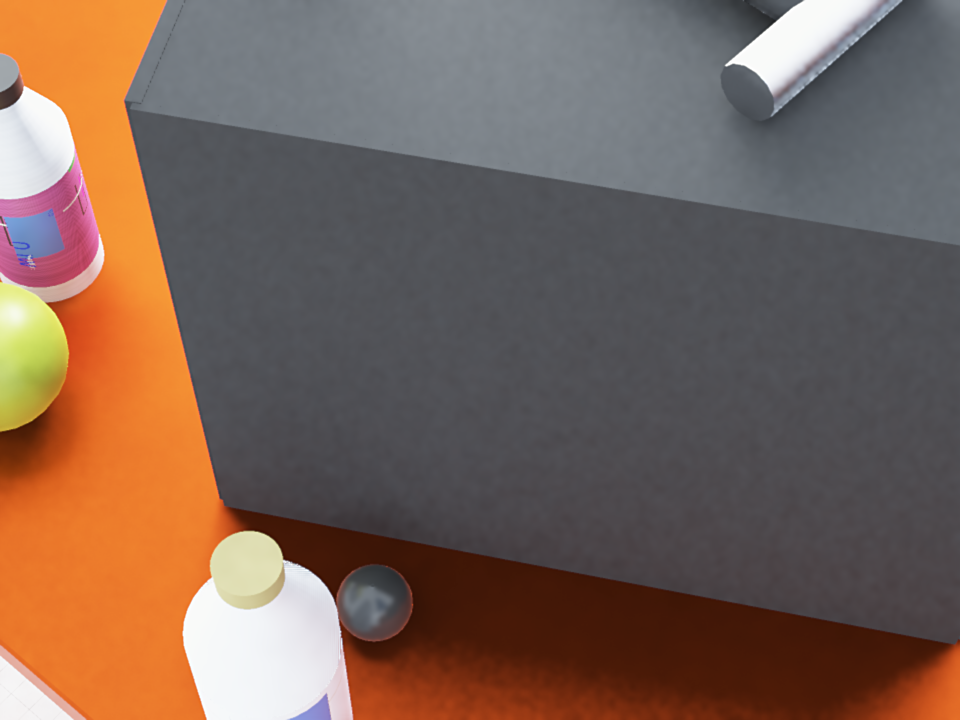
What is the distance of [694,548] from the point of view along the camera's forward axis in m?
0.911

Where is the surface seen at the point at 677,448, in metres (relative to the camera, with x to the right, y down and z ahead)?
(0.093, 0.042, 0.836)

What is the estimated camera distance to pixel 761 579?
92.3 cm

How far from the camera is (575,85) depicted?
0.721 meters

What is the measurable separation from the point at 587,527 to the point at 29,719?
91.2 centimetres

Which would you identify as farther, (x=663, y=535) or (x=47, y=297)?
(x=47, y=297)

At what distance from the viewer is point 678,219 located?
698 mm

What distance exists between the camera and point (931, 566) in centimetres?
87.7

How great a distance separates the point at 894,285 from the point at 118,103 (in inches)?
24.06

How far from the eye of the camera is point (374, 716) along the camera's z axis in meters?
0.914

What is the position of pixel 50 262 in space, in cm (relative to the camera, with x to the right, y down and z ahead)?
(-24.9, -5.6, 103.0)

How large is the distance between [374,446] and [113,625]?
0.178 meters

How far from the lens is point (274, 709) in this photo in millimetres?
779

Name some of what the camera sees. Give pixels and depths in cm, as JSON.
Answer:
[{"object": "bottle", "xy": [265, 638], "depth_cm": 75.4}]

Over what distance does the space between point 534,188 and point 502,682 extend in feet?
1.065

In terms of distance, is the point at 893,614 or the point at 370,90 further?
the point at 893,614

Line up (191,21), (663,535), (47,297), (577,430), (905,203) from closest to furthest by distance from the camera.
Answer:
(905,203), (191,21), (577,430), (663,535), (47,297)

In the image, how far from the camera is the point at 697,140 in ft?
2.313
